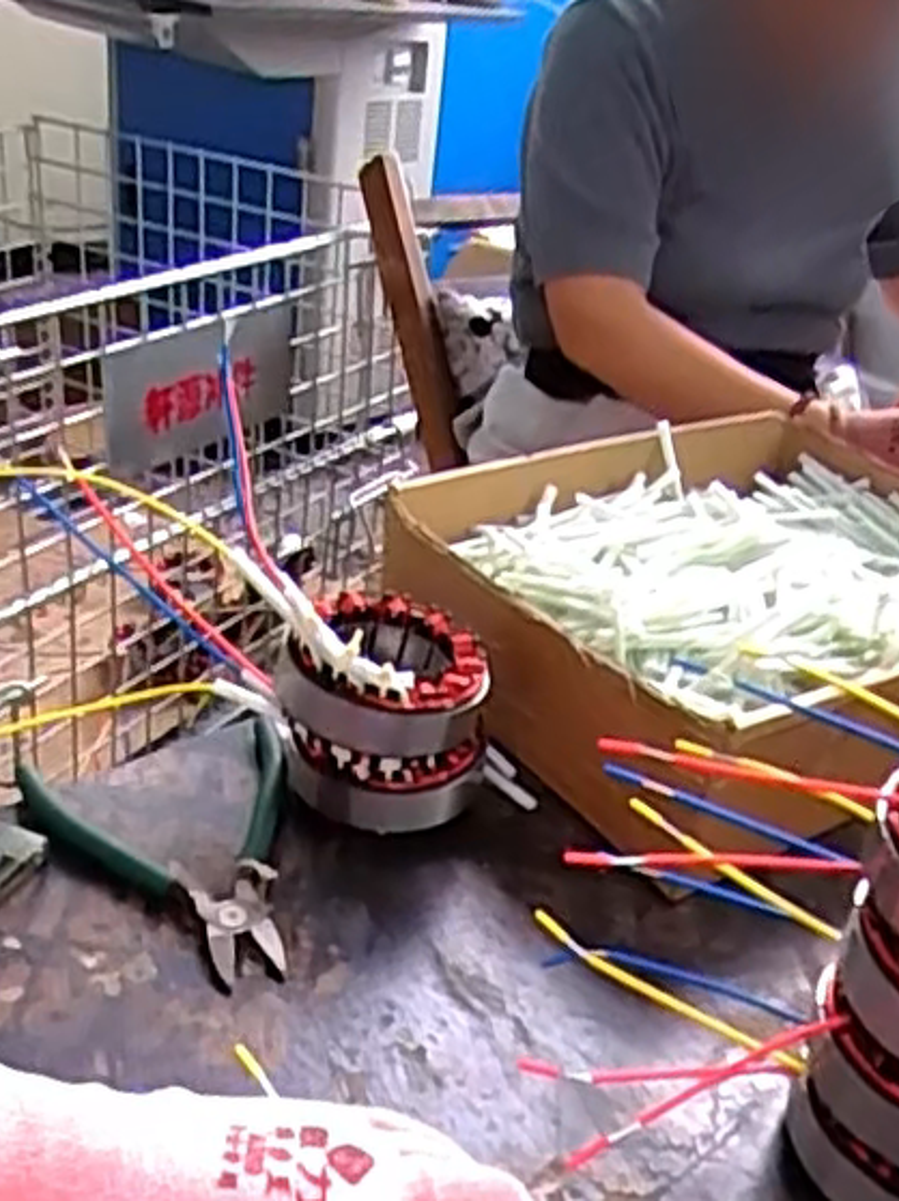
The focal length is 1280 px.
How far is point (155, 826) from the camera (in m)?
0.53
